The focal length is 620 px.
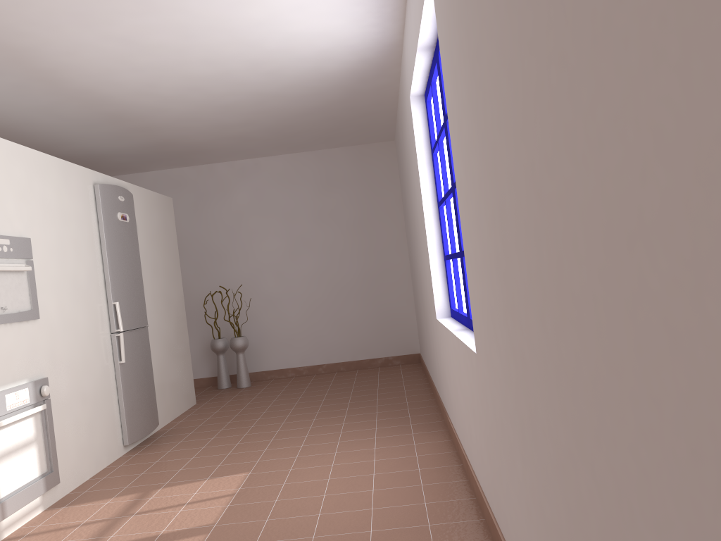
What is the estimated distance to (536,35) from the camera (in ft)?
3.42

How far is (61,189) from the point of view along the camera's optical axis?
3.92 m

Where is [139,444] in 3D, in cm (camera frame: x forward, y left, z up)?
(458, 162, -128)

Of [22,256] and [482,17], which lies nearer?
[482,17]

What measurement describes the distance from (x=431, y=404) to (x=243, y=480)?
1788 mm

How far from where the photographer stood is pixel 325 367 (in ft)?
23.0

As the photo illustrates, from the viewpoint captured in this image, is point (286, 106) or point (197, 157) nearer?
point (286, 106)

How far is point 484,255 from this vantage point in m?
1.85

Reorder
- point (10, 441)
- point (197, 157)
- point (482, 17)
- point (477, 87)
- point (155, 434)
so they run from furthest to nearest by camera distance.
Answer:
point (197, 157), point (155, 434), point (10, 441), point (477, 87), point (482, 17)

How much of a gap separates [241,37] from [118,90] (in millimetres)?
1168

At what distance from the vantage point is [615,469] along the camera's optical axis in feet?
2.98

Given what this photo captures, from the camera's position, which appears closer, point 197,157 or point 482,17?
point 482,17

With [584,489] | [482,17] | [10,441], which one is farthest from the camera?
[10,441]

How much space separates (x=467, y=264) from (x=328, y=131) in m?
4.25

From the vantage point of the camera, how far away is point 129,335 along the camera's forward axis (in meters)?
4.53

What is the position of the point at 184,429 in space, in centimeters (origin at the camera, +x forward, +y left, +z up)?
(493, 139, -125)

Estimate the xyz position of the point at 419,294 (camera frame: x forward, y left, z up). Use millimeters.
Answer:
(5611, -535, -218)

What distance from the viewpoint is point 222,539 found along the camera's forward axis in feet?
8.70

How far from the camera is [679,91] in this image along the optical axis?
595 millimetres

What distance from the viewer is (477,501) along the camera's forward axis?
2728 mm

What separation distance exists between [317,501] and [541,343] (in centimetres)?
203

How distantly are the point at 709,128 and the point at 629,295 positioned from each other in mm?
278

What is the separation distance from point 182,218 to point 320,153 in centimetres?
172
